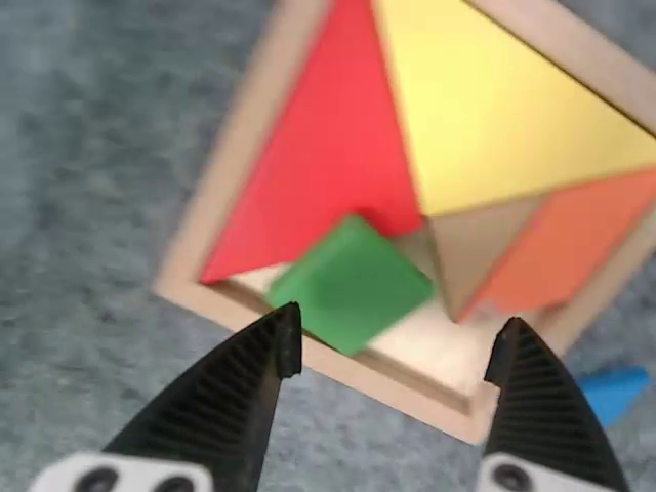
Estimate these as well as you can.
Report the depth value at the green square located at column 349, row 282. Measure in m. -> Roughly 0.142 metres.
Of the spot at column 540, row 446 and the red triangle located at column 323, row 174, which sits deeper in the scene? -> The red triangle located at column 323, row 174.
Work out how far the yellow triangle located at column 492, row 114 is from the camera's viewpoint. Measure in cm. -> Roughly 12.9 centimetres.
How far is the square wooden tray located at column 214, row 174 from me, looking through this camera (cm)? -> Roughly 13.9 centimetres.
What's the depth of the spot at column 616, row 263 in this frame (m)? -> Roughly 0.148 metres.
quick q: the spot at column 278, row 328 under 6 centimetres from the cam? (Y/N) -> N.
